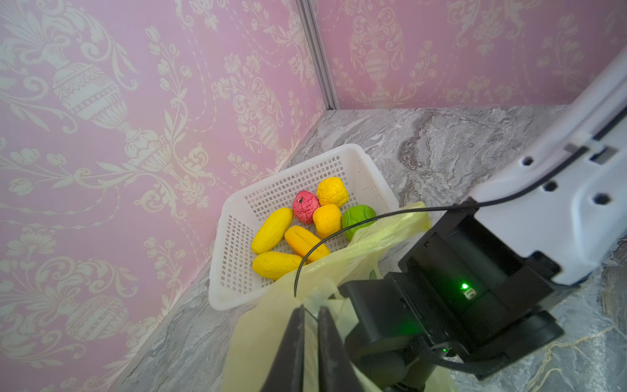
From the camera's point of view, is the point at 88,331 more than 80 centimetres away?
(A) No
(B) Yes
(A) No
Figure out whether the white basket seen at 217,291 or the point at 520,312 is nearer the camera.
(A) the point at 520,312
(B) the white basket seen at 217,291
(A) the point at 520,312
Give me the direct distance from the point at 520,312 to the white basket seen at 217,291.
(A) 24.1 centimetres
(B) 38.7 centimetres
(B) 38.7 centimetres
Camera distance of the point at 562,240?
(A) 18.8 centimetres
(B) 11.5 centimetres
(B) 11.5 centimetres
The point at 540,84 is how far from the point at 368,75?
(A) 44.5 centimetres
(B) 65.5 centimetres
(A) 44.5 centimetres
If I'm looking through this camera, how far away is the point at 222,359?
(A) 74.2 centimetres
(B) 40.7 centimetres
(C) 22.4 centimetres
(B) 40.7 centimetres
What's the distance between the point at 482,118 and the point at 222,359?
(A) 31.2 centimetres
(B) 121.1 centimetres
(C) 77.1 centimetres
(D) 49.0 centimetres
(C) 77.1 centimetres
